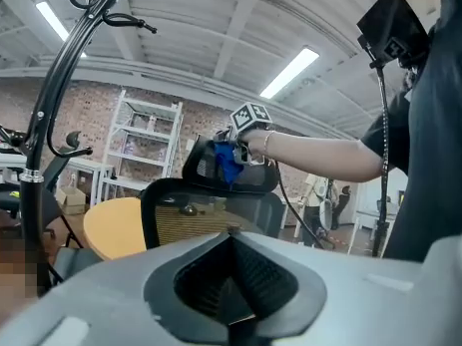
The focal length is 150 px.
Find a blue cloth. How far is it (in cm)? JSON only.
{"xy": [224, 150], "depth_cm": 45.5}
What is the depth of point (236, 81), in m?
3.04
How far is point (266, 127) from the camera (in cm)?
39.3
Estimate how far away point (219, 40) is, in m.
2.05
